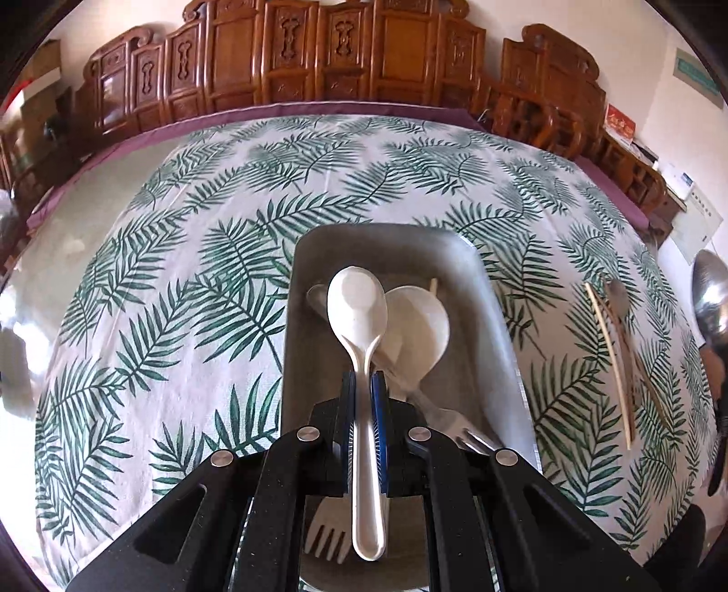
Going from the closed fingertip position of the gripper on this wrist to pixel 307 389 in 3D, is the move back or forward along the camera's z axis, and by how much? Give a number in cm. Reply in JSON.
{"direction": "forward", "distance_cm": 3.7}

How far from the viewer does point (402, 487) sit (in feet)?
0.21

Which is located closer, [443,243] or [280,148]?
[443,243]

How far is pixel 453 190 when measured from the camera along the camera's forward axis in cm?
31.8

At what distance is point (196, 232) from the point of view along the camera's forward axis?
24.7 centimetres

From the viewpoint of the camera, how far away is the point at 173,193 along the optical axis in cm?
29.0

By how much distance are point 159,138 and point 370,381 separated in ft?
3.96

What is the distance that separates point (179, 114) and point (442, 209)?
1289 mm

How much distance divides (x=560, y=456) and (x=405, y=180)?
0.33m

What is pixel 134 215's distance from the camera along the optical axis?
0.27 m

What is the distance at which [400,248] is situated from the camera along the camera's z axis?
198 millimetres

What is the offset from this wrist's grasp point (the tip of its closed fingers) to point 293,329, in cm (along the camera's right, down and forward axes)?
(-3.7, -2.5, 1.5)

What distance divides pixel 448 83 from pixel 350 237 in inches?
45.76

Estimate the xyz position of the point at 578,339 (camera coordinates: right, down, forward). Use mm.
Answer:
(204, 28, 208)

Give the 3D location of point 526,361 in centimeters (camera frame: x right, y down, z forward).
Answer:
(12.9, 4.1, 19.2)

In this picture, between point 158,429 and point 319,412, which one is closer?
point 319,412

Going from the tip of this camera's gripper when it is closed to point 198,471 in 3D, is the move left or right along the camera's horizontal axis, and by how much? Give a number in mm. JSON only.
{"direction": "left", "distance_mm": 45}

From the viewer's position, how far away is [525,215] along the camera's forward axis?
310 mm

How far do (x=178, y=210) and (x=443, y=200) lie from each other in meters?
0.32

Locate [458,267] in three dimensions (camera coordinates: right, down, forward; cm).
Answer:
(7.0, -3.1, 19.7)

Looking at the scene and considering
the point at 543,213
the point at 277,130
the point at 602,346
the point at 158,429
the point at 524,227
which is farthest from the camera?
the point at 277,130

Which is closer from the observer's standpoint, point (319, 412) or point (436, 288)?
point (319, 412)

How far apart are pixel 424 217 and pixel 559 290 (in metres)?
0.17

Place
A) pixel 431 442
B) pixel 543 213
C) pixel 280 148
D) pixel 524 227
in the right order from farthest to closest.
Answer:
pixel 280 148 → pixel 543 213 → pixel 524 227 → pixel 431 442

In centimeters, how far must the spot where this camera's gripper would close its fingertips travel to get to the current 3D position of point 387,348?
4.5

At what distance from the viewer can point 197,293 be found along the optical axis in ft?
0.68

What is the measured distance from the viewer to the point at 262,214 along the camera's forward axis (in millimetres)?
265
